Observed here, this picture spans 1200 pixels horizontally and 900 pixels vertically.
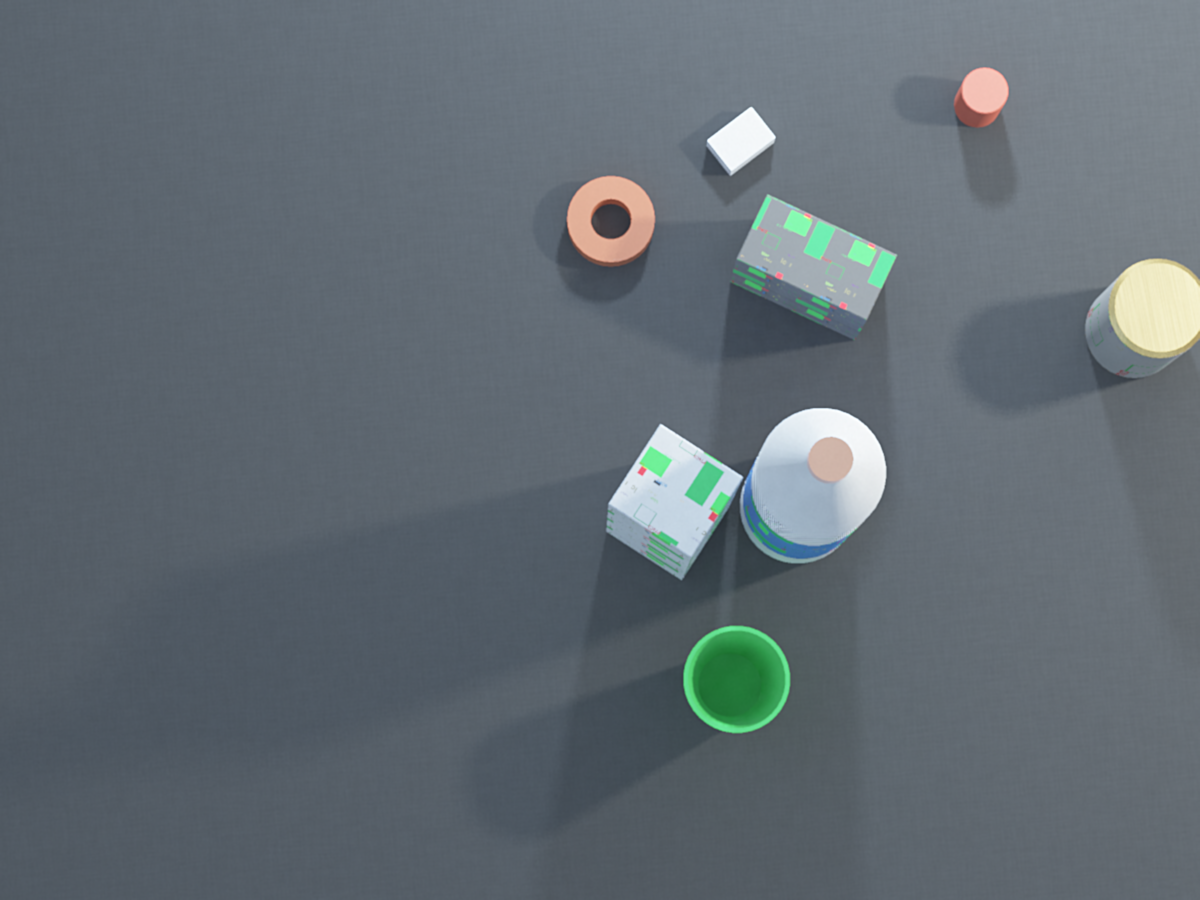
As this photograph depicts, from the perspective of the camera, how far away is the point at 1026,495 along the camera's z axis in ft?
7.357

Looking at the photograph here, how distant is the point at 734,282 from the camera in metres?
2.255

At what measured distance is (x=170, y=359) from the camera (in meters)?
2.252

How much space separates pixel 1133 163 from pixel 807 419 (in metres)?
0.437

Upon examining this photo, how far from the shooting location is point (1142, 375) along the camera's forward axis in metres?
2.238

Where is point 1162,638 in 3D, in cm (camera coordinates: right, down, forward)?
(42.9, 14.4, 223.0)

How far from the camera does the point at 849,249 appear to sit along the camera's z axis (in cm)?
216.8

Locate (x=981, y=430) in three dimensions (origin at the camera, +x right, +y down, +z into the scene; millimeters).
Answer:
(294, -15, 2248)

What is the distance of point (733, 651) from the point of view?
2.212 m

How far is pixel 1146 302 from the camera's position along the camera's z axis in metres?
2.149

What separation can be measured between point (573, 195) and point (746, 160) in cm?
13.7

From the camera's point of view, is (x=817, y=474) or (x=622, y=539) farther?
(x=622, y=539)

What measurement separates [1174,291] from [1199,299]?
0.063ft

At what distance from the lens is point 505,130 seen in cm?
227.5

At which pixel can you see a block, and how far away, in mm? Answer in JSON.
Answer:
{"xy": [740, 141], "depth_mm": 2256}

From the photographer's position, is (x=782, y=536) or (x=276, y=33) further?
(x=276, y=33)

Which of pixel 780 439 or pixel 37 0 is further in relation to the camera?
pixel 37 0

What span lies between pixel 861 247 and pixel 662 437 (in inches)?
9.63
